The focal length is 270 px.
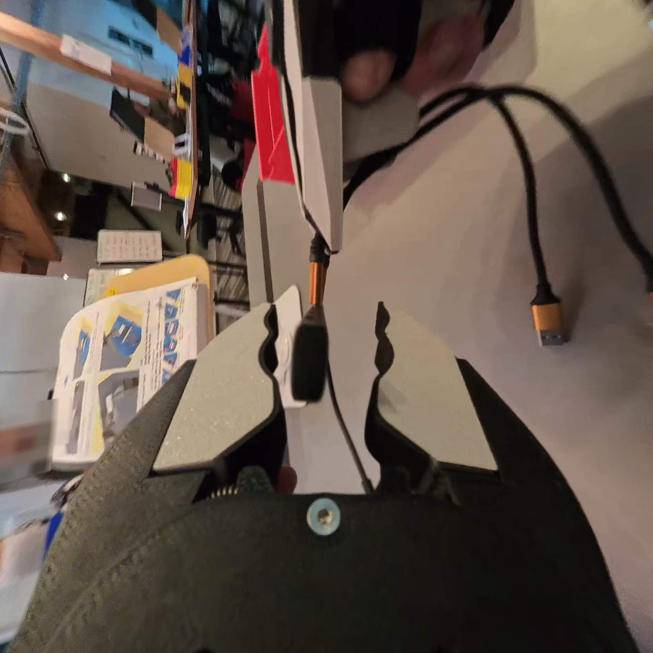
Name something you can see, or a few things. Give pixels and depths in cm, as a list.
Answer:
- red bin [272, 116]: 43.8 cm

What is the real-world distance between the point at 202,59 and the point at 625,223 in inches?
160.63

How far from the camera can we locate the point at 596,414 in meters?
0.164

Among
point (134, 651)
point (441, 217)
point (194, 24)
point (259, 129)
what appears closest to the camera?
point (134, 651)

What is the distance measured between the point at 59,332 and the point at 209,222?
275.6 cm

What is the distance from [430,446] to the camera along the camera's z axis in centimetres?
6.4

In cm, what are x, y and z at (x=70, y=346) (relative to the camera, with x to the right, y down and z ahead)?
(-53.4, 4.2, 57.2)

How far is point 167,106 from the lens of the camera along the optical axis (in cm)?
277.8

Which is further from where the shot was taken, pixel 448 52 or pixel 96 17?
pixel 96 17

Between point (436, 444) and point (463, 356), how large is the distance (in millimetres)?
195

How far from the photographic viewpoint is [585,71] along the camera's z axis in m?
0.170

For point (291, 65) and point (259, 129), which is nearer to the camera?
point (291, 65)

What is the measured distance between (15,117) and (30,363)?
131.83 inches

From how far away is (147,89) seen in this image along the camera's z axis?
11.183 feet

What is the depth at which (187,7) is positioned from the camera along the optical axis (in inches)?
110.73

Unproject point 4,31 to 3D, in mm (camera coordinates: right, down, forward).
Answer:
(-3319, -3042, 2828)

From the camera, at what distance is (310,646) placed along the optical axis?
0.119ft

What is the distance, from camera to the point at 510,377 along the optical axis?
20.5cm
